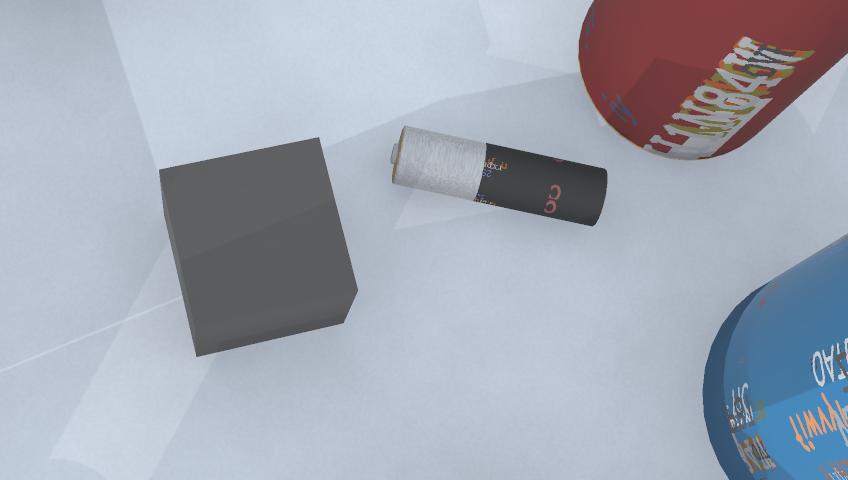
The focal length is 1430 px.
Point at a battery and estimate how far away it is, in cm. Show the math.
Position in the image: (499, 176)
Edge pixels: (392, 153), (604, 198)
Size in the image = sqrt((604 - 392)^2 + (198 - 153)^2) = 217 px
Actual size: about 5.1 cm
Depth = focal length * actual size / size in the image = 1430 * 5.1 / 217 = 33.6 cm
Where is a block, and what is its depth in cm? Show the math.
Position in the image: (257, 245)
Edge pixels: (175, 263), (341, 226)
Size in the image = sqrt((341 - 175)^2 + (263 - 226)^2) = 170 px
Actual size: about 3.6 cm
Depth = focal length * actual size / size in the image = 1430 * 3.6 / 170 = 30.3 cm
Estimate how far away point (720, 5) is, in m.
0.28
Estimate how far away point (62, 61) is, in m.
0.34
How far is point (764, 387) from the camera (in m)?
0.30
